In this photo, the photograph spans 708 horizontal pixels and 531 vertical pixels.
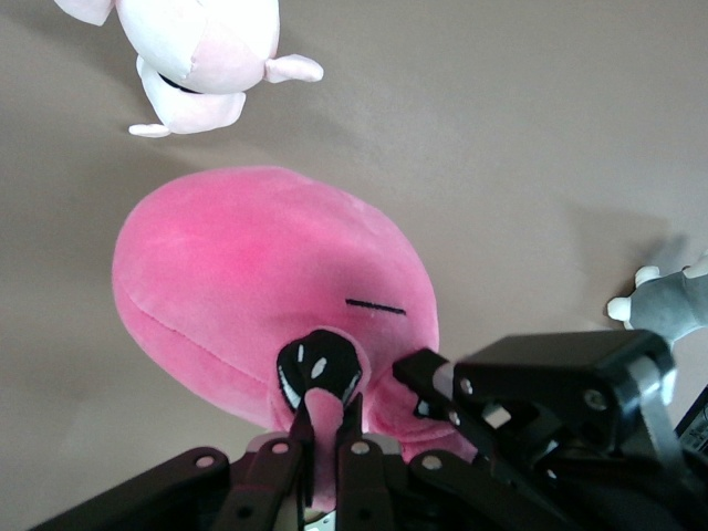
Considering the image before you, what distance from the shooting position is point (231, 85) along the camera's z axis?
0.307 metres

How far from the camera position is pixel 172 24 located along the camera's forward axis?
258mm

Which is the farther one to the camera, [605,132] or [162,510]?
[605,132]

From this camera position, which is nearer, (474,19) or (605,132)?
(474,19)

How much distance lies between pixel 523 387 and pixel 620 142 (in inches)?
24.41

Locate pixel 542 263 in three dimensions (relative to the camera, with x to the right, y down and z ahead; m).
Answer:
(0.276, -0.010, 0.637)

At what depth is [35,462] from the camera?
0.484 meters

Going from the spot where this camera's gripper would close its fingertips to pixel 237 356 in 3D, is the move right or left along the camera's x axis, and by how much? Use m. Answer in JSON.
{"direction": "left", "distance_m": 0.040}

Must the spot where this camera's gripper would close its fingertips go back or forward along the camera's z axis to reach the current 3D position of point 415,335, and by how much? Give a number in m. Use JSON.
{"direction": "forward", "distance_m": 0.027}

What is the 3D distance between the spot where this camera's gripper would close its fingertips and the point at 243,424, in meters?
0.440

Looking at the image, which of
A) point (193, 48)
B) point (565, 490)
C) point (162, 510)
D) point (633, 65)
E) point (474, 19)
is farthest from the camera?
point (633, 65)

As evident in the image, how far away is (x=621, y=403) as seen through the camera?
4.23 inches

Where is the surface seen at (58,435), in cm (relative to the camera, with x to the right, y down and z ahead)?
(-33.9, 18.7, 48.1)

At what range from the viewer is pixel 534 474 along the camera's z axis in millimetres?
129

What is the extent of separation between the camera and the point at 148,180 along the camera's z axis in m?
0.426

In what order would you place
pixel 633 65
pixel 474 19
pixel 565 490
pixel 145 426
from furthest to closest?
pixel 633 65 → pixel 145 426 → pixel 474 19 → pixel 565 490

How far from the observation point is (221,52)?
0.903 feet

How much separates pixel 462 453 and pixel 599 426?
59 mm

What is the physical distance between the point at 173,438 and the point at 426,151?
47.2cm

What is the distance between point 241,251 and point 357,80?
0.337 m

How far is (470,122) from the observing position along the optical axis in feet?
1.711

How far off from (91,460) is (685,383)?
1068 millimetres

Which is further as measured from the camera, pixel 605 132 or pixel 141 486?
pixel 605 132

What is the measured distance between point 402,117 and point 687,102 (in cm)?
46.2

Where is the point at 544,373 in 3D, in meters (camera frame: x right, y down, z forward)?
(0.054, 0.030, 0.124)

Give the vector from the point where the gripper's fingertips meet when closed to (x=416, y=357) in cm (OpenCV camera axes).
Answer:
(3.5, -2.5, 1.9)

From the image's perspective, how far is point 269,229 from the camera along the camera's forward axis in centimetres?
19.6
